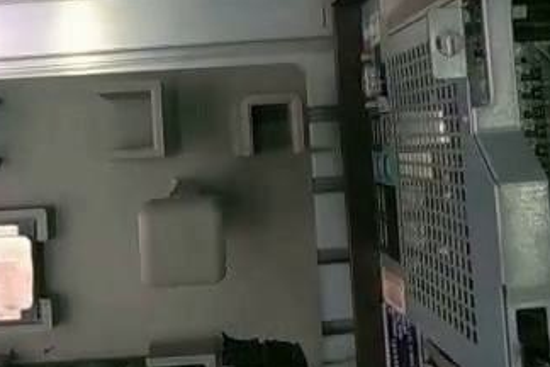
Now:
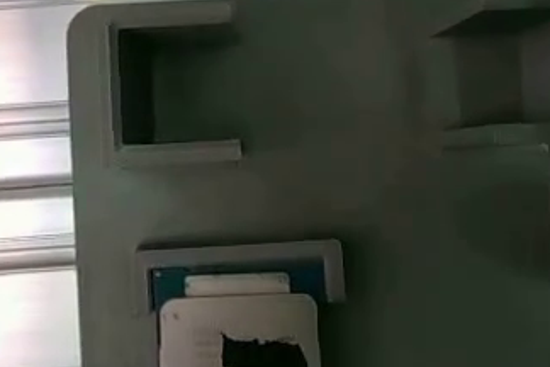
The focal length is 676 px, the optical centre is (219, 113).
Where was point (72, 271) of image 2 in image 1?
out of view
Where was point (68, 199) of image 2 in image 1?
out of view
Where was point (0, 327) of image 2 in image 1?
out of view
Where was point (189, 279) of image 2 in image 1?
out of view
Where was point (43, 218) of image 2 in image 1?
out of view
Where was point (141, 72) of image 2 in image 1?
out of view
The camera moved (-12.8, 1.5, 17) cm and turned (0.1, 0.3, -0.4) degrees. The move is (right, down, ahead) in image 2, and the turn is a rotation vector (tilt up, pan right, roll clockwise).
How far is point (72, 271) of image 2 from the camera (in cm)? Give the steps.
In image 1: out of view, so can't triangulate
Estimated depth ≈ 20.0 cm
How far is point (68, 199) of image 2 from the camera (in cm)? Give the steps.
In image 1: out of view, so can't triangulate
Estimated depth ≈ 20.2 cm
